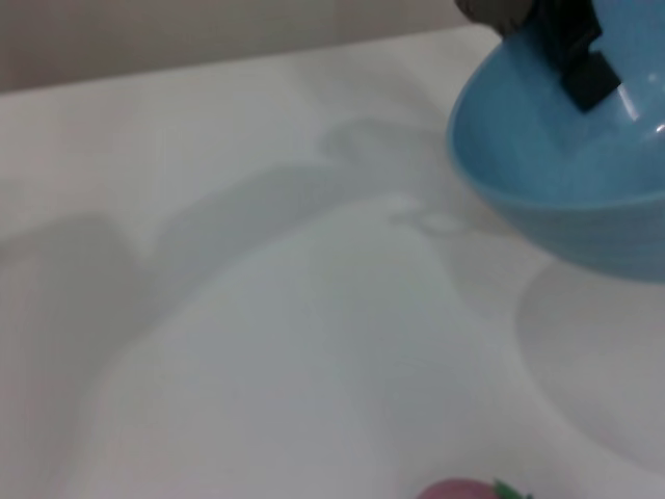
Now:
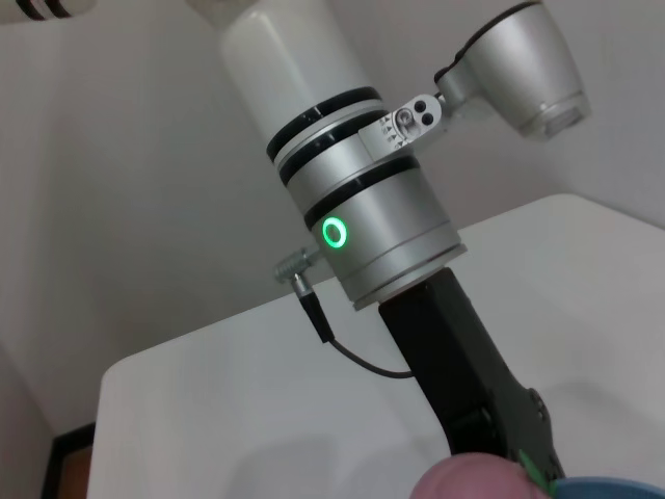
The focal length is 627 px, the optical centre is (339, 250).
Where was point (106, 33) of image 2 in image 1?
out of view
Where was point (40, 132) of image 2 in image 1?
out of view
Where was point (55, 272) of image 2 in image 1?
out of view
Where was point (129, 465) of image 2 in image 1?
out of view
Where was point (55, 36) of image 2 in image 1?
out of view
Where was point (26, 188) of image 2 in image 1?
out of view
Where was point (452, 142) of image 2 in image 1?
out of view
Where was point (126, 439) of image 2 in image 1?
out of view
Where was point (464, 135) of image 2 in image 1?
out of view
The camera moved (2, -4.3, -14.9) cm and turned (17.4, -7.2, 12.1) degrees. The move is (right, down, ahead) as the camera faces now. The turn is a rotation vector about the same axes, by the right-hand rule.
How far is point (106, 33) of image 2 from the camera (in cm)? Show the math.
In image 1: out of view, so can't triangulate
Estimated depth ≈ 89.8 cm
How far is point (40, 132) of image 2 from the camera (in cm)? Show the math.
In image 1: out of view, so can't triangulate
Estimated depth ≈ 97.8 cm
